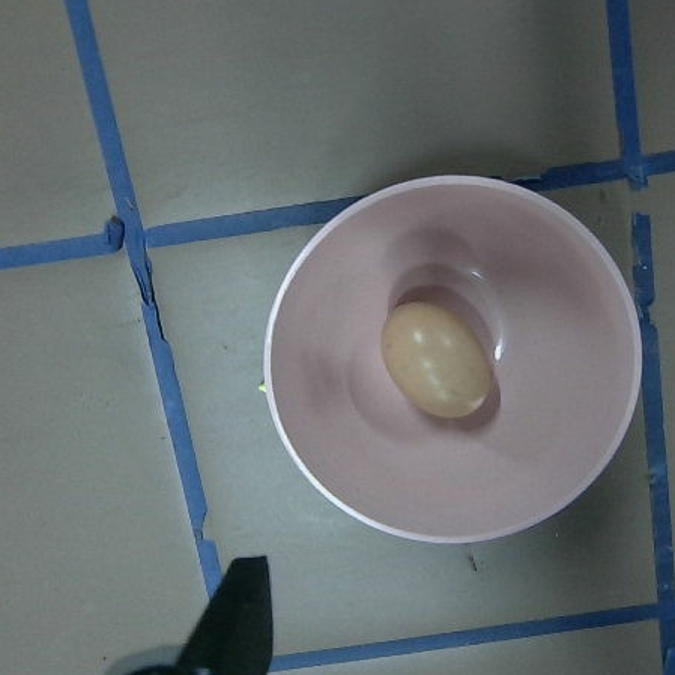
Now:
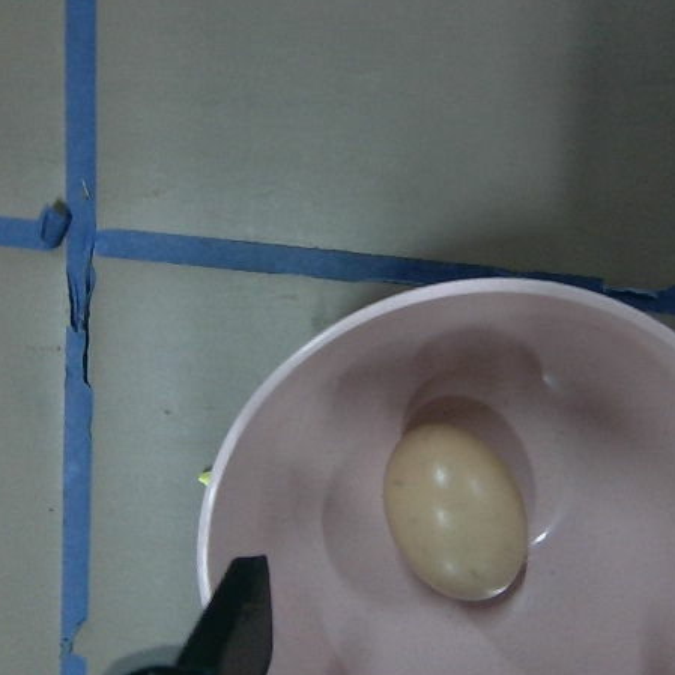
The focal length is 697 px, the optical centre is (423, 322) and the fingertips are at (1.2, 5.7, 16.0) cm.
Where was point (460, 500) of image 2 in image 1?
[435, 348]
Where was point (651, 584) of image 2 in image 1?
[580, 377]
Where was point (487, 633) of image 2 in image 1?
[481, 440]
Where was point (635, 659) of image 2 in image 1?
[580, 430]
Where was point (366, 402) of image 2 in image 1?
[358, 301]
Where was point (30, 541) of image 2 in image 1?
[154, 465]
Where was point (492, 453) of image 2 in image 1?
[448, 312]
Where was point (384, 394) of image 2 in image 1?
[368, 293]
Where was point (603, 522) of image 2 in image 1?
[539, 343]
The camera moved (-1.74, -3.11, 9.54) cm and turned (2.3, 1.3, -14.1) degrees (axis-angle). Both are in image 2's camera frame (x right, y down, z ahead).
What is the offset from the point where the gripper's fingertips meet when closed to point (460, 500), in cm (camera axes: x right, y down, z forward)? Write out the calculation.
In image 1: (435, 348)
Lens distortion: small
With the camera's turn undone = (435, 348) rotated by (-2.3, -1.3, 14.1) degrees = (409, 376)
Shift in y = 376 - 500 = -124 px
Pixels from centre = 376 - 322 = 54 px
Depth = (focal length × move down - pixels from centre × move ahead) / shift = (697 × (-3.11) - 54 × 9.54) / (-124) = (-2167.67 - 515.16) / (-124) = -2682.83 / (-124) = 21.6 cm
Right of the camera = (x - centre x) × depth / focal length = (460 - 423) × 21.6 / 697 = 1.1 cm
Down from the camera = (y - centre y) × depth / focal length = (500 - 322) × 21.6 / 697 = 5.5 cm
From the fingertips = (right, down, depth) - fingertips = (1.1, 5.5, 21.6) - (1.2, 5.7, 16.0) = (-0.1, -0.2, 5.6) cm
Between the fingers? no
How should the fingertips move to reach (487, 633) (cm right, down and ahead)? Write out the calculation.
In image 1: (481, 440)
Lens distortion: small
With the camera's turn undone = (481, 440) rotated by (-2.3, -1.3, 14.1) degrees = (432, 477)
Shift in y = 477 - 633 = -156 px
Pixels from centre = 477 - 322 = 155 px
Depth = (focal length × move down - pixels from centre × move ahead) / shift = (697 × (-3.11) - 155 × 9.54) / (-156) = (-2167.67 - 1478.7) / (-156) = -3646.37 / (-156) = 23.4 cm
Right of the camera = (x - centre x) × depth / focal length = (487 - 423) × 23.4 / 697 = 2.1 cm
Down from the camera = (y - centre y) × depth / focal length = (633 - 322) × 23.4 / 697 = 10.4 cm
From the fingertips = (right, down, depth) - fingertips = (2.1, 10.4, 23.4) - (1.2, 5.7, 16.0) = (0.9, 4.7, 7.4) cm
Between the fingers? no
